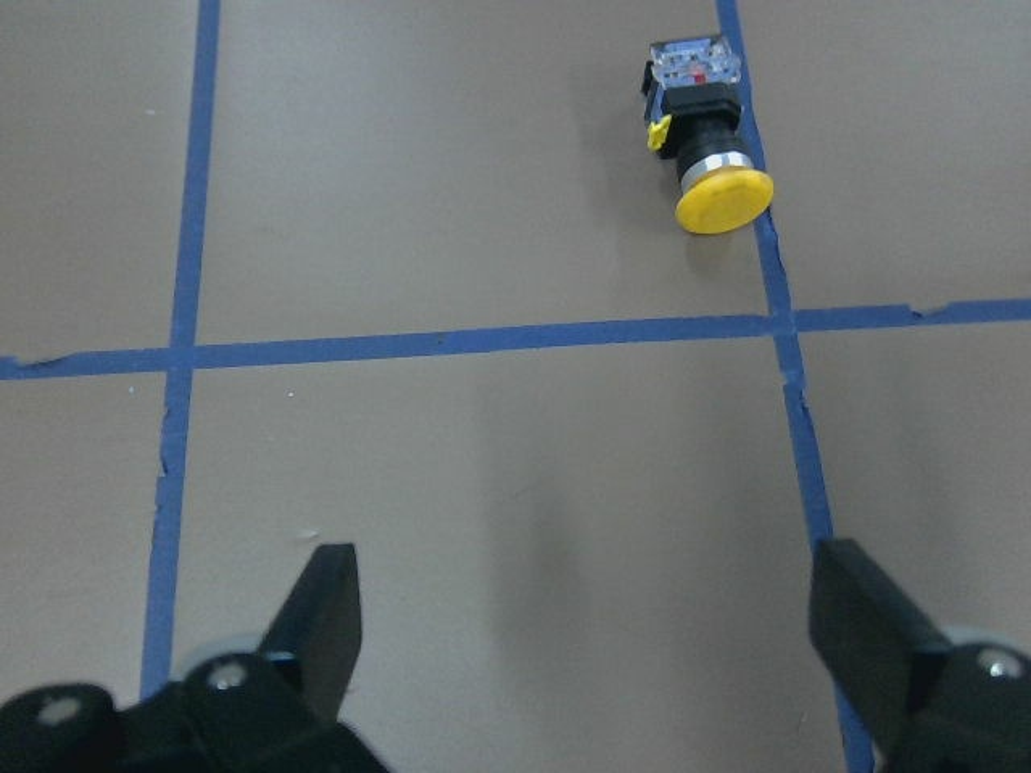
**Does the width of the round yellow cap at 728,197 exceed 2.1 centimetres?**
Yes.

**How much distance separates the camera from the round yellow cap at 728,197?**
Estimated at 292 millimetres.

